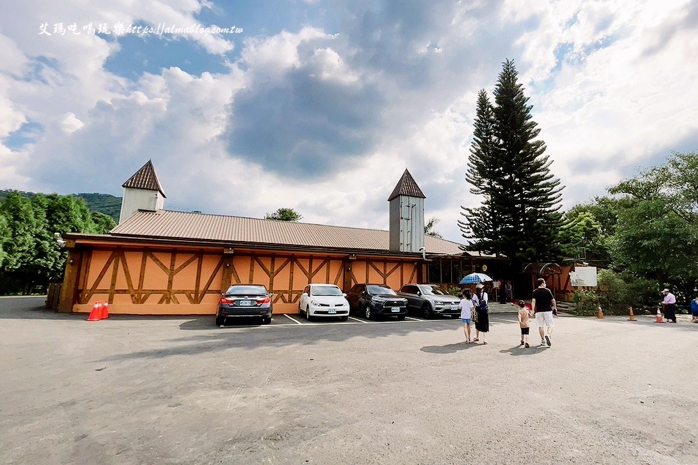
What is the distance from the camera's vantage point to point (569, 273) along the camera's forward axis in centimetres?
2348

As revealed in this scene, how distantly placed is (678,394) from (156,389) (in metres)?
7.43

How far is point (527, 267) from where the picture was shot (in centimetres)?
2320

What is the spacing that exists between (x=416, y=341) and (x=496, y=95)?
2514 cm

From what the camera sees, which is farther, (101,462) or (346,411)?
(346,411)

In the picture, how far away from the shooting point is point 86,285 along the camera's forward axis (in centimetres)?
1381

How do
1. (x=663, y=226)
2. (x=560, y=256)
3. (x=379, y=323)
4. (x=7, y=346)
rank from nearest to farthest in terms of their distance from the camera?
(x=7, y=346), (x=379, y=323), (x=663, y=226), (x=560, y=256)

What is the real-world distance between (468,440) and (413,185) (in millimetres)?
22138

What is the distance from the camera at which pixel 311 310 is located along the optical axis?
42.6 ft

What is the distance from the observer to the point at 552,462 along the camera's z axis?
2.75m

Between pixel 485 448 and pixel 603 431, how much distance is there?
4.83 feet

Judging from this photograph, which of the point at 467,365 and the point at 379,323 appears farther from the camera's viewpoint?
the point at 379,323

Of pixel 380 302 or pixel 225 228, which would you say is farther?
pixel 225 228

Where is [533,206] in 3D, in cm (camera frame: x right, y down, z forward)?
(1397, -193, 2441)

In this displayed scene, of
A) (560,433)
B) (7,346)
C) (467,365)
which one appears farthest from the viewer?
(7,346)

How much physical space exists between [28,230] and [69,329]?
2866 centimetres

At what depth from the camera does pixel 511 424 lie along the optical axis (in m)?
3.48

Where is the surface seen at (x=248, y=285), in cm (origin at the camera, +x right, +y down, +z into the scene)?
(-370, 196, 1186)

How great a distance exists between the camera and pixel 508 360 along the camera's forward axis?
6527 millimetres

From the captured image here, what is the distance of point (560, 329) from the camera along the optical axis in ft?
37.6

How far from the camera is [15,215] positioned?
2889cm

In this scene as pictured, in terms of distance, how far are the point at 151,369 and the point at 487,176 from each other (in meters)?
26.1

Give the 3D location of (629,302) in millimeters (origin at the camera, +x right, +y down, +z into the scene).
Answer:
(17208, 4297, 19750)
